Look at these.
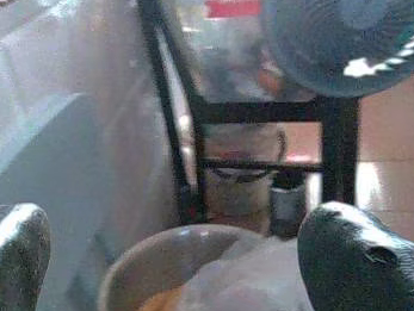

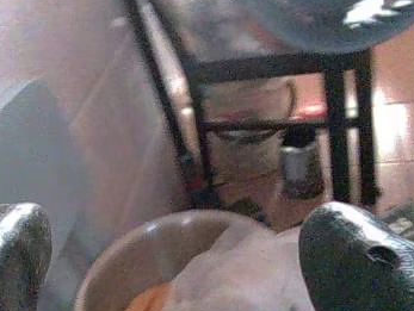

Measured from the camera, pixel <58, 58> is 71.8 centimetres away.
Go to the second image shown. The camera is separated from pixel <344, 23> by 57.0 centimetres.
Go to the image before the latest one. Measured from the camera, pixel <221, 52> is 100.5 centimetres away.
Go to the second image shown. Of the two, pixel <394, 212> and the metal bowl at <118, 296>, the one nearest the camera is the metal bowl at <118, 296>.
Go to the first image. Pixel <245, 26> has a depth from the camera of 94.9 centimetres.
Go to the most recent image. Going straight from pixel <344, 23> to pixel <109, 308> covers 46.0 centimetres.
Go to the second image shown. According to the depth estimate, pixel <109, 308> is 65.0 centimetres from the camera.
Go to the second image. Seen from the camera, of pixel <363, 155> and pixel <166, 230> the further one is pixel <363, 155>.
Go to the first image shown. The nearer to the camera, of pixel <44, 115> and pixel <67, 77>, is pixel <44, 115>.
